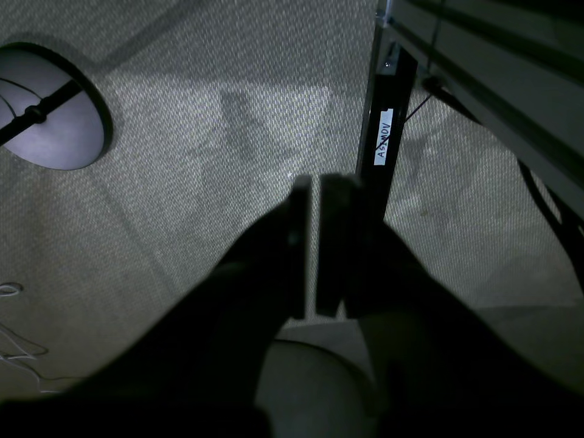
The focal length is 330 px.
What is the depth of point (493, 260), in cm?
73.3
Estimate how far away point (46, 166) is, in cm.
58.7
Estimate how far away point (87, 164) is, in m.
0.582
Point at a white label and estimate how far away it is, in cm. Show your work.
Pixel: (386, 116)
Endpoints: (379, 165), (387, 109)
Apparent size = √((387 − 379)² + (165 − 109)²) = 57 px
True size ≈ 9.3 cm
Distance = focal length × true size ÷ apparent size = 330 × 9.3 ÷ 57 = 53.8 cm
